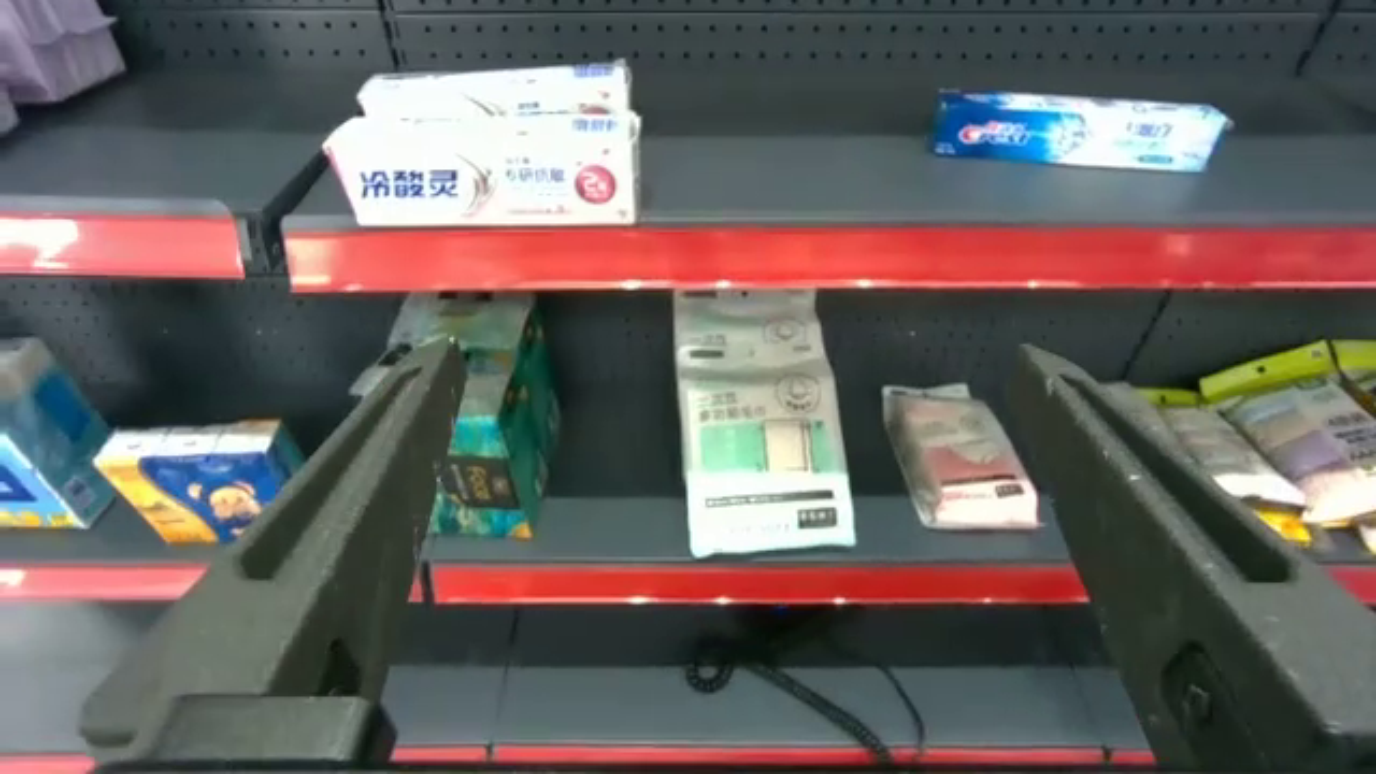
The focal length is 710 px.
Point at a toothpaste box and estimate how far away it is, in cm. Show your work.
Position in the image: (996, 125)
Endpoints: (936, 122), (1217, 140)
Apparent size = sqrt((1217 - 936)^2 + (140 - 122)^2) = 282 px
Physical size: about 19.6 cm
Depth = focal length * physical size / apparent size = 710 * 19.6 / 282 = 49.3 cm
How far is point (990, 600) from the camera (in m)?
0.779
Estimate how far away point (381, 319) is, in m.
0.883
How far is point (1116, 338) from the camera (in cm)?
94.0
